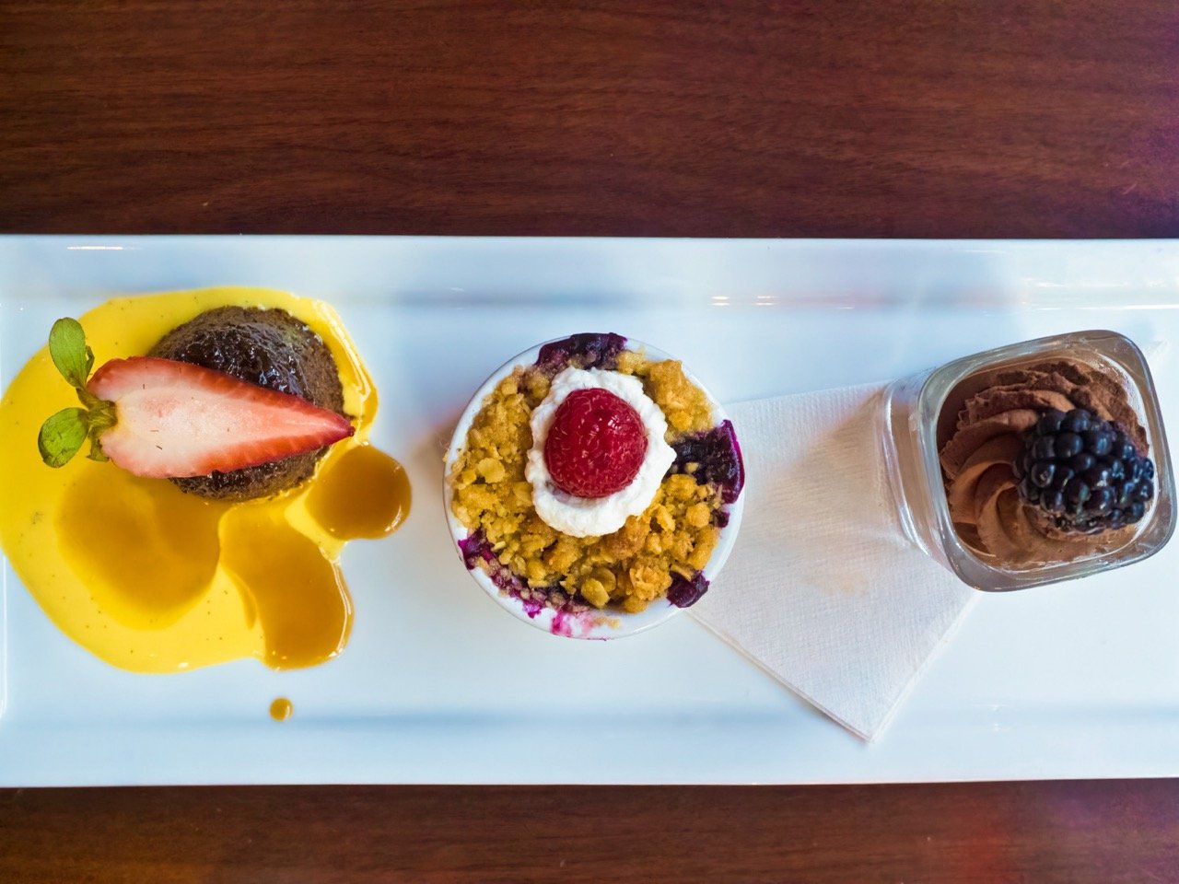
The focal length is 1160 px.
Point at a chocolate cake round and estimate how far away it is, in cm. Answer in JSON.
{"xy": [260, 366], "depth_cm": 25.6}
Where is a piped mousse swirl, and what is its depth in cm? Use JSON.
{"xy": [1002, 447], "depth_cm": 24.2}
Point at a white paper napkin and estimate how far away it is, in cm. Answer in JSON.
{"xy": [829, 561], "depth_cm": 27.2}
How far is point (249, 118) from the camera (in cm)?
28.1
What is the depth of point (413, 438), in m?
0.276
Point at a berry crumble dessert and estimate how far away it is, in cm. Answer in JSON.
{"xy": [596, 480], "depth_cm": 23.3}
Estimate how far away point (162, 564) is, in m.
0.276
